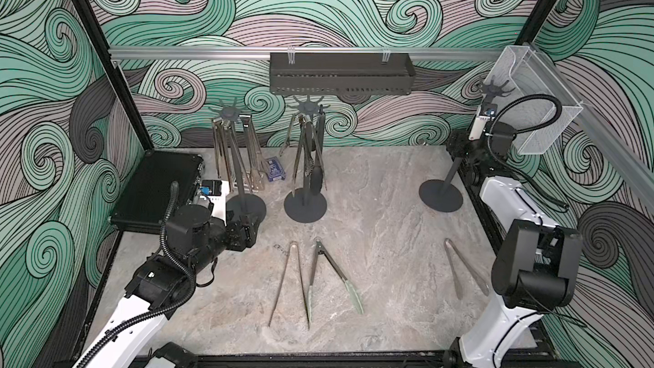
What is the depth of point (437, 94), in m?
1.109
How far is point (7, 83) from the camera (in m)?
0.659
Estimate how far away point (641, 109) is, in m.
0.644
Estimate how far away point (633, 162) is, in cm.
63.8
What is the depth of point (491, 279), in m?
0.562
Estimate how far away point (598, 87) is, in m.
0.734
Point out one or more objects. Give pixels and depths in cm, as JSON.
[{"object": "steel tongs", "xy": [221, 125], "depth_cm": 73.2}, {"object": "blue card box", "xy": [274, 170], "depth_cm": 114.7}, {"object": "aluminium rail", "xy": [116, 53], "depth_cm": 96.5}, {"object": "green tipped tongs", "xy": [319, 247], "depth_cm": 96.1}]
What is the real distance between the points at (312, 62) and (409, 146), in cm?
53.2
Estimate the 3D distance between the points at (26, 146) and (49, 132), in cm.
7.9
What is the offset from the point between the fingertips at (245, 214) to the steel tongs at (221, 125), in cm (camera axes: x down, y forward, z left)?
-19.7, -0.9, 5.2
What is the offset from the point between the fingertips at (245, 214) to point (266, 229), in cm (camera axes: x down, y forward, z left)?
7.9, 27.6, -2.4
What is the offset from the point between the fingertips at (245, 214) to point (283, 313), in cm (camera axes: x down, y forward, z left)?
27.1, 11.7, -8.1
